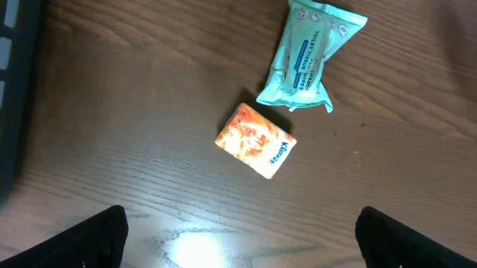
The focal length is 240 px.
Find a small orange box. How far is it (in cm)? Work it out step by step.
Pixel: (252, 138)
Endpoints: (228, 122), (284, 160)
Size in the image = √((284 - 228)² + (160 - 122)²) = 68 px
Actual size ≈ 7.3 cm
Distance from the camera = focal length · actual size / size in the image = 240 · 7.3 / 68 = 25.8 cm
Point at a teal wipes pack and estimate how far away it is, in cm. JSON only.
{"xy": [322, 26], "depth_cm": 24.3}
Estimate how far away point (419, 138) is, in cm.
31.3
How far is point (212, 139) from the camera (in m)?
0.282
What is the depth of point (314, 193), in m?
0.303
